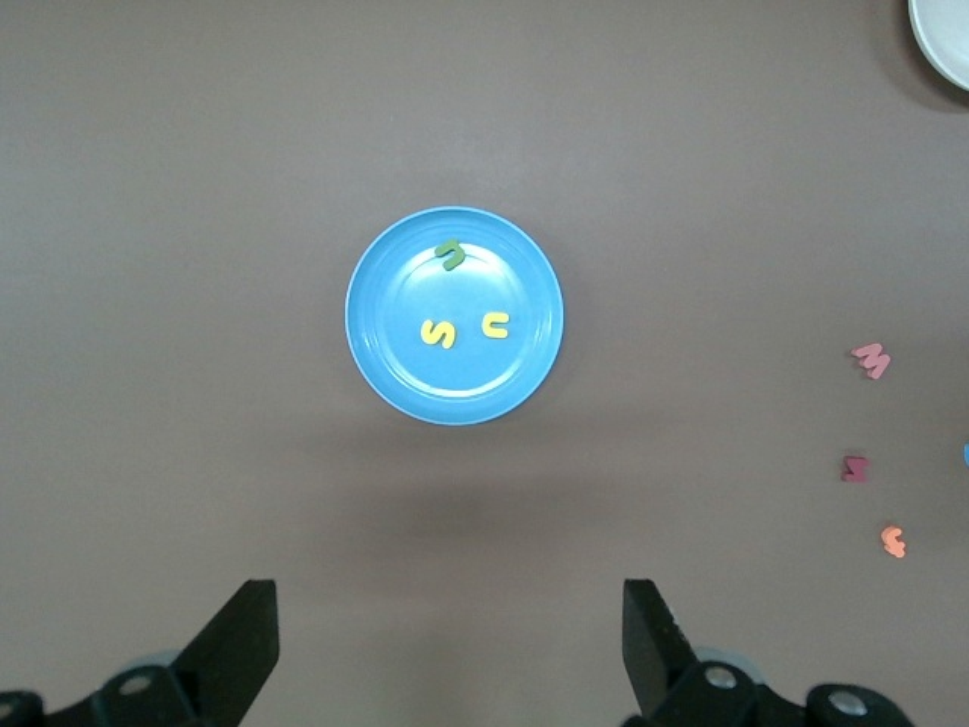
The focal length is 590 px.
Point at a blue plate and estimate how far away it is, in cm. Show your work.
Location: (456, 317)
Opposite edges: (345, 316), (562, 316)
Apparent size = 562 - 345 = 217 px
Physical size ≈ 19.7 cm
Depth = focal length * physical size / apparent size = 590 * 19.7 / 217 = 53.6 cm
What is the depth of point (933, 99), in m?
0.53
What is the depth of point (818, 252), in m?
0.55
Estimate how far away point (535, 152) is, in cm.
53.5
